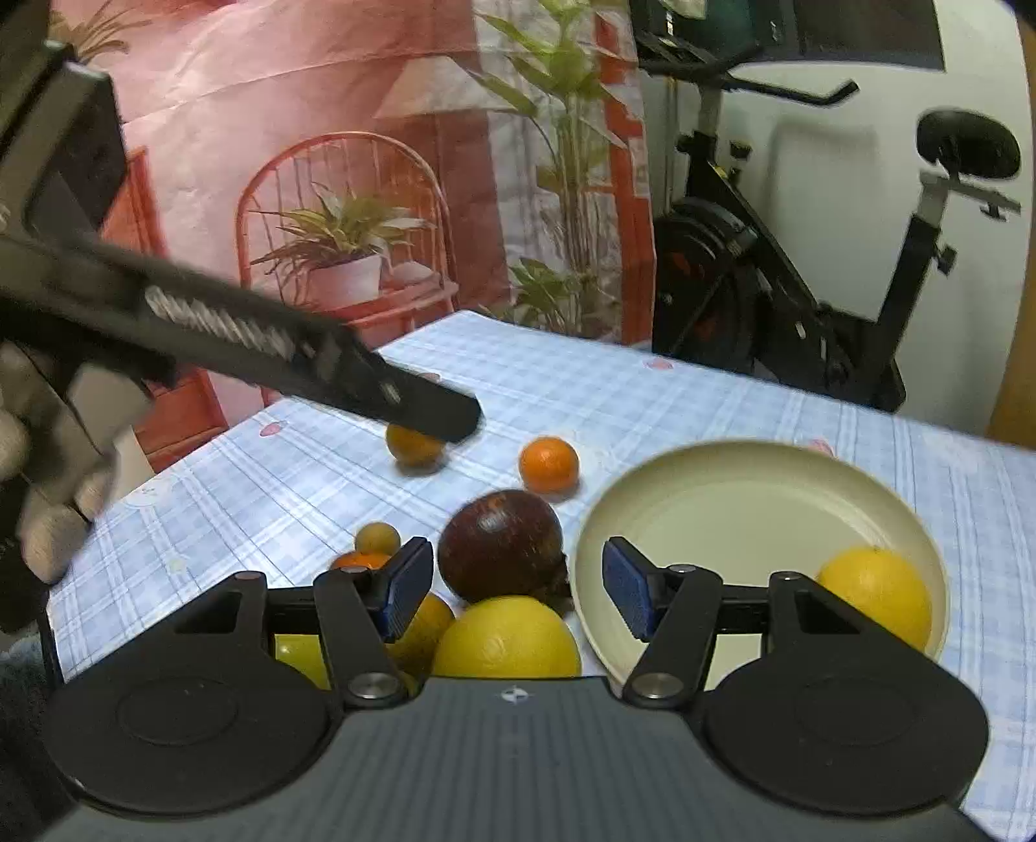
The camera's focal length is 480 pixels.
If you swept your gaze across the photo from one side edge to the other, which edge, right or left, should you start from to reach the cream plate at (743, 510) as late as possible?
Left
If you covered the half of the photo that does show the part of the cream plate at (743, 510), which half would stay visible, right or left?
Left
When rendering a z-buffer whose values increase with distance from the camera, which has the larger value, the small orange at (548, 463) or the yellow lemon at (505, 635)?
The small orange
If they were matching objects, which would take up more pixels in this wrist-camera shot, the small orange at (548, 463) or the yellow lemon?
The yellow lemon
